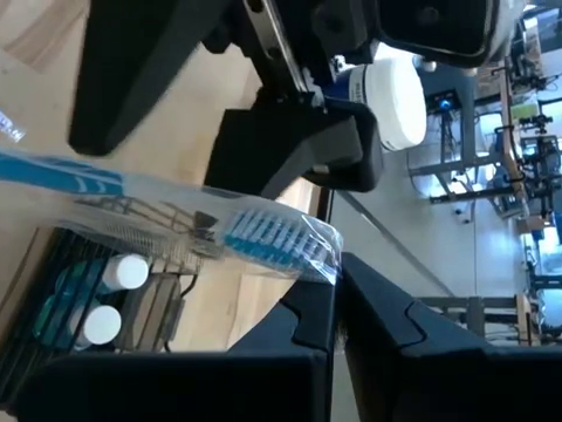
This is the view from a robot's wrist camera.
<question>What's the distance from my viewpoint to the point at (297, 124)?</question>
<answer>15.3 centimetres.</answer>
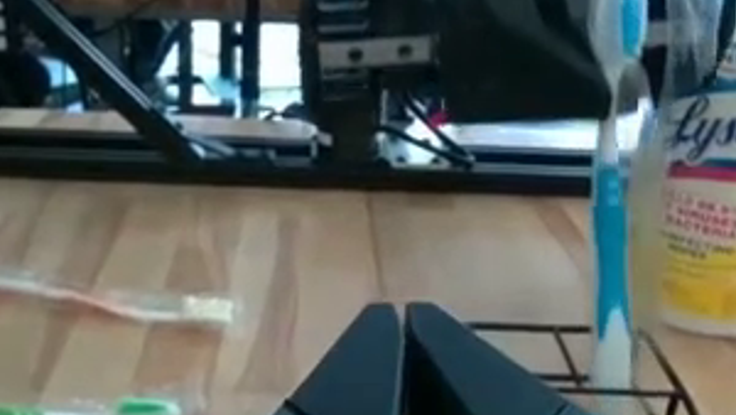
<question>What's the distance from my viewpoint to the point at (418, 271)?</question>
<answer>55.1 centimetres.</answer>
